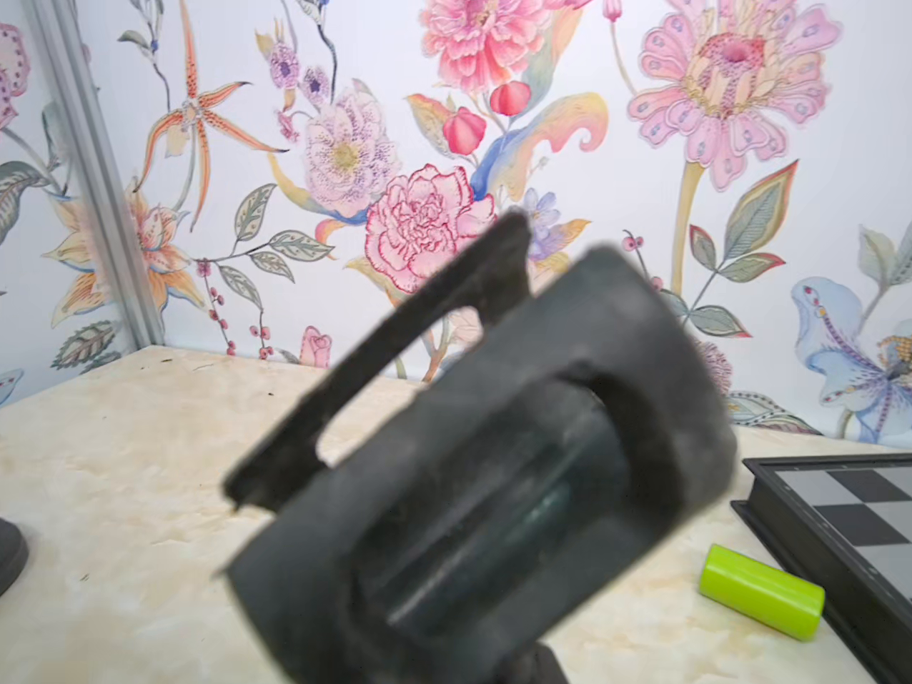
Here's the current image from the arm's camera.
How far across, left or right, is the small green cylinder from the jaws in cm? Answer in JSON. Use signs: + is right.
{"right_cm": 16}
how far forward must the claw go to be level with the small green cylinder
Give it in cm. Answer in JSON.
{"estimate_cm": 15}
